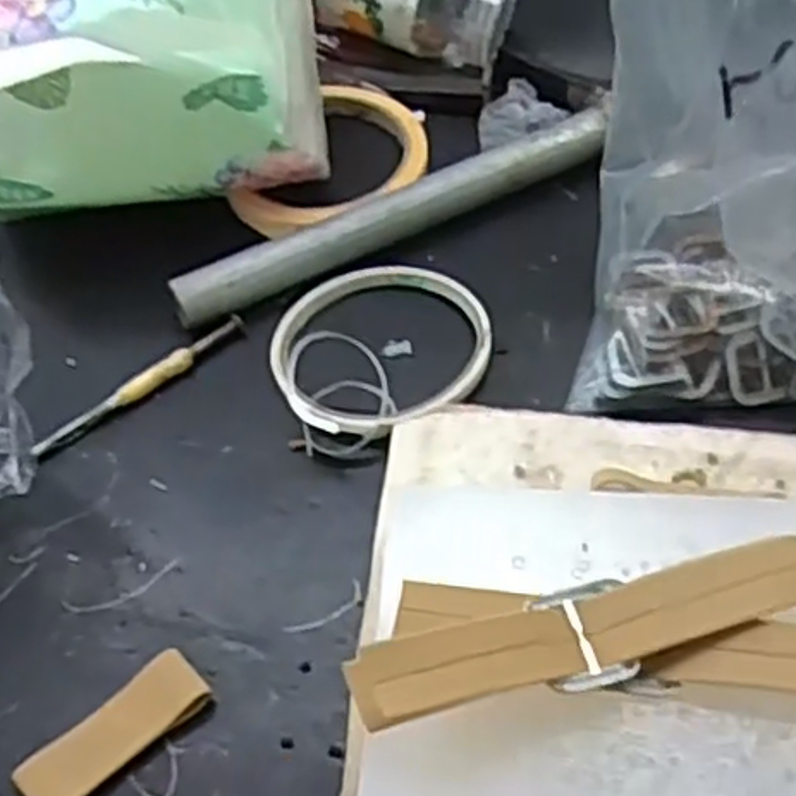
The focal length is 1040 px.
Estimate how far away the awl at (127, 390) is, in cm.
39.9
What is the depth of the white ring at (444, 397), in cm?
40.3
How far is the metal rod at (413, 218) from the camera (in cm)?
43.9
